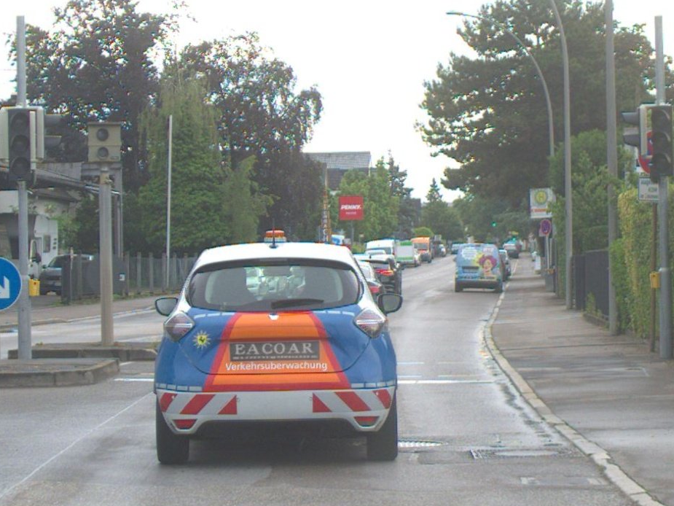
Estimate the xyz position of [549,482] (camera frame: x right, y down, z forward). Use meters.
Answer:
(1.34, 1.44, 15.82)

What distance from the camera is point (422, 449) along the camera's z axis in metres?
18.2

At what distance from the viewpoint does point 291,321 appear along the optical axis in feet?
54.5

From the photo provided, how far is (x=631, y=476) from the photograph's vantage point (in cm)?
1621

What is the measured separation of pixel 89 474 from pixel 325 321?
1862mm

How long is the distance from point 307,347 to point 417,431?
3230 millimetres

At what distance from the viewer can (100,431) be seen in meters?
19.6

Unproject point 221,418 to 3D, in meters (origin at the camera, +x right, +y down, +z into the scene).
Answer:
(-0.76, 1.10, 16.57)

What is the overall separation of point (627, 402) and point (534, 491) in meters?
7.37

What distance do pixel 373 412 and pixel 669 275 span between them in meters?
18.7

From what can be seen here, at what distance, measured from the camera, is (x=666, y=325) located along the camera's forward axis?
3615 centimetres

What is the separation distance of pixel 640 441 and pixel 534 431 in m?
1.48

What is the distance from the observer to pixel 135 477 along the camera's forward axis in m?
16.3

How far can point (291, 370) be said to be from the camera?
16.6m

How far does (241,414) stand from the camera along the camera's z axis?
651 inches

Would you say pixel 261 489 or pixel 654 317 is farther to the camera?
pixel 654 317

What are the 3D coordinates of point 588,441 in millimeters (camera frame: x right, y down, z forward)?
(1867, 1388, 18653)

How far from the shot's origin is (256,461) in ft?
55.1

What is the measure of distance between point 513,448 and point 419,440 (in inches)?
40.2
